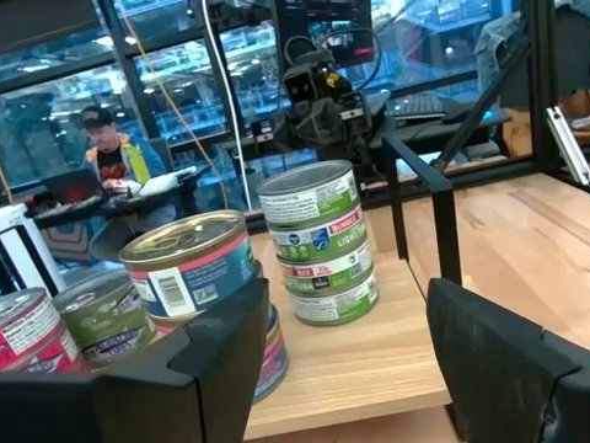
How far should the end effector advance along its axis to be level with the red-labelled tin at pixel (10, 327)? 0.142 meters
how far left-right is the red-labelled tin at pixel (10, 327) relative to the hand Left by 0.229 meters
fingertips—the green-labelled tin at pixel (310, 244) distance? 0.213 meters
What's the sideways correction so the jaws line up with the silver lid at pixel (305, 177)? Left by 0.020 meters
Does the TCP fall short of the silver lid at pixel (305, 177) after 0.56 meters along its heading? No
